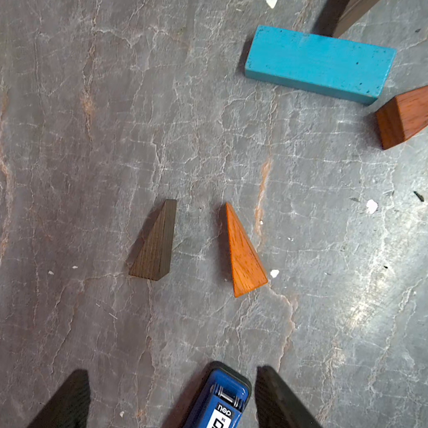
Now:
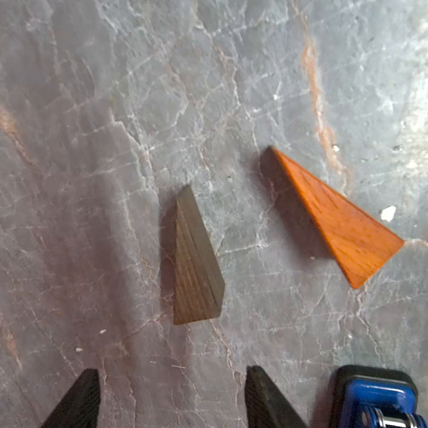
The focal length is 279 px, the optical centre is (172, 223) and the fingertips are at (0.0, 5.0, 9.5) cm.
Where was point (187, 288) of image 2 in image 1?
[147, 254]
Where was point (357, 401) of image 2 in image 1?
[213, 382]
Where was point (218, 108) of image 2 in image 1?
[211, 168]
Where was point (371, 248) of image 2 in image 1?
[251, 276]
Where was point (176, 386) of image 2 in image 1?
[104, 330]
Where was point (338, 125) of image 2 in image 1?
[267, 210]
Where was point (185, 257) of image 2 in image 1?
[155, 235]
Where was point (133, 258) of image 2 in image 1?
[121, 227]
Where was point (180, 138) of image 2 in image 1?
[184, 172]
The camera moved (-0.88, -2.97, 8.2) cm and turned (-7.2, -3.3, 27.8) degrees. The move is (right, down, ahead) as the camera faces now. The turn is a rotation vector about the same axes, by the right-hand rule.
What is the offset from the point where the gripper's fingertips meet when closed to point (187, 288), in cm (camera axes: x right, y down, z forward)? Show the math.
Same point in image 1: (147, 254)
Lens distortion: small
Without the rotation = (147, 254) rotated by (7.2, 3.3, -27.8) degrees = (172, 224)
Shift in y = 224 − 288 = -64 px
Pixels from centre = 224 − 223 = 1 px
Depth = (focal length × move down − pixels from centre × move ahead) / shift = (279 × (-2.97) − 1 × 8.2) / (-64) = (-828.63 − 8.2) / (-64) = -836.83 / (-64) = 13.1 cm
Right of the camera ≈ 0.7 cm
Down from the camera ≈ 2.8 cm
Offset = (right, down, depth) − fingertips = (0.7, 2.8, 13.1) − (0.0, 5.0, 9.5) = (0.7, -2.2, 3.6) cm
Between the fingers? no
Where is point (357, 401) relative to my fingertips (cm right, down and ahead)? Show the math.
Same point in image 1: (213, 382)
Lens distortion: small
Without the rotation = (213, 382) rotated by (7.2, 3.3, -27.8) degrees = (285, 303)
Shift in y = 303 − 401 = -98 px
Pixels from centre = 303 − 223 = 80 px
Depth = (focal length × move down − pixels from centre × move ahead) / shift = (279 × (-2.97) − 80 × 8.2) / (-98) = (-828.63 − 656) / (-98) = -1484.63 / (-98) = 15.1 cm
Right of the camera ≈ 10.0 cm
Down from the camera ≈ 9.0 cm
Offset = (right, down, depth) − fingertips = (10.0, 9.0, 15.1) − (0.0, 5.0, 9.5) = (10.0, 4.0, 5.6) cm
Between the fingers? no
